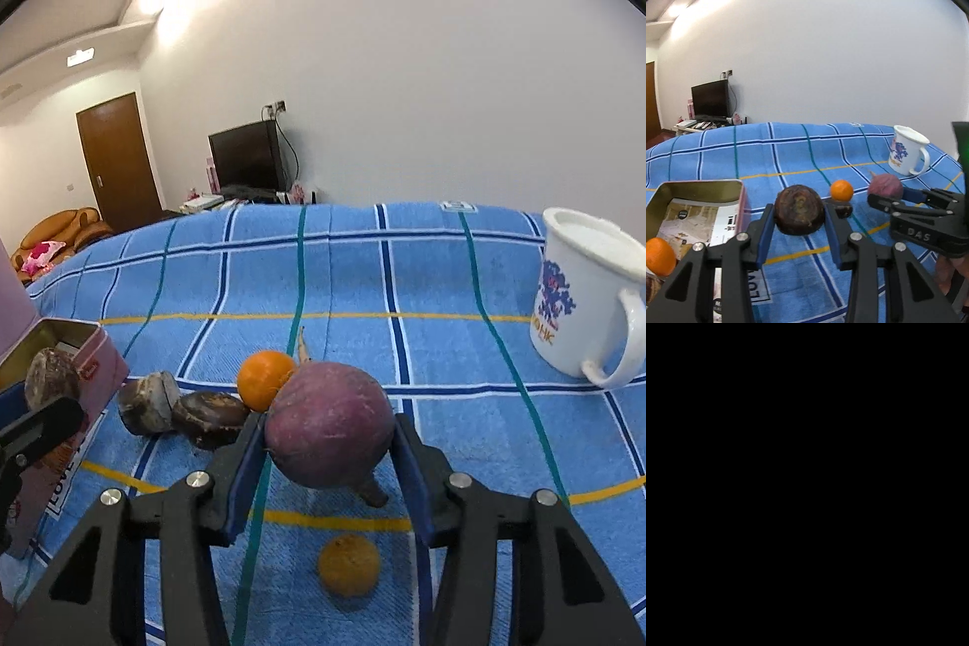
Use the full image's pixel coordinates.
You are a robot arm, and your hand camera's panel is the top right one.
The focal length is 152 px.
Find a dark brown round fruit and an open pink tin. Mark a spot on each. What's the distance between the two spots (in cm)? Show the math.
Dark brown round fruit: pixel (799, 216), depth: about 10.3 cm
Open pink tin: pixel (740, 199), depth: about 15.8 cm
Gap across the image: about 6.5 cm
Depth gap = 15.8 - 10.3 = 5.5 cm
Total distance = sqrt(gap across the image^2 + depth gap^2) = sqrt(6.5^2 + 5.5^2) = 8.5 cm
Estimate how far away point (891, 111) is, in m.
0.984
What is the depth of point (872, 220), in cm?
19.5
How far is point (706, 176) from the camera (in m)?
0.244
